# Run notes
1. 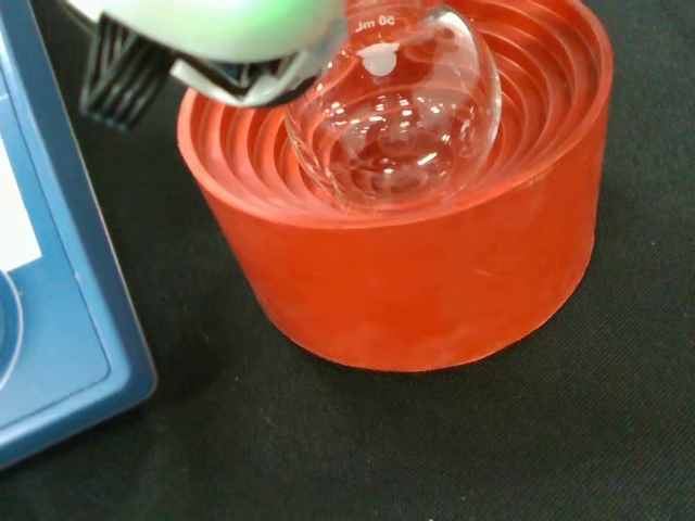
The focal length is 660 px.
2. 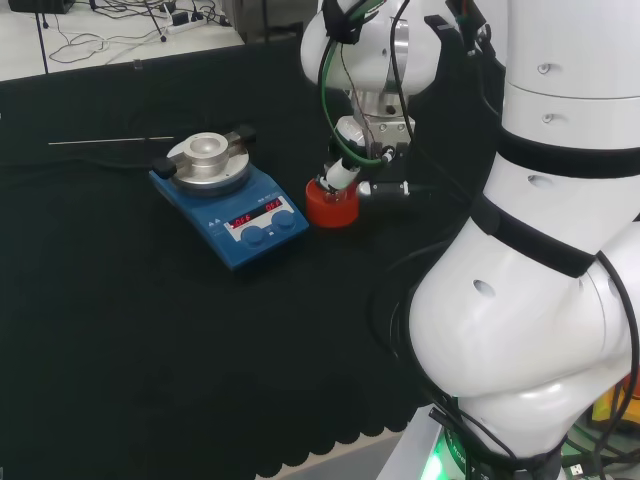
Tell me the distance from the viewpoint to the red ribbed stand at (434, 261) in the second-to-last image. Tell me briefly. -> Roughly 125 mm from the viewpoint.
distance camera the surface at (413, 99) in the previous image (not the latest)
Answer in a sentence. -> The depth is 148 mm.
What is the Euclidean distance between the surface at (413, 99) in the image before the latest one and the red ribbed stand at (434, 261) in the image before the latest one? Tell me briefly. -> Somewhere around 43 mm.
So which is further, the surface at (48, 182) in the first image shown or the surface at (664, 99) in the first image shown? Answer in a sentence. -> The surface at (664, 99) in the first image shown is deeper.
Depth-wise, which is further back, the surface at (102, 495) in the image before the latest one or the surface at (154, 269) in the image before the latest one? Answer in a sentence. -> My answer is the surface at (154, 269) in the image before the latest one.
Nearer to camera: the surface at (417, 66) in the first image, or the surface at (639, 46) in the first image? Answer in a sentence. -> I'd say the surface at (417, 66) in the first image.
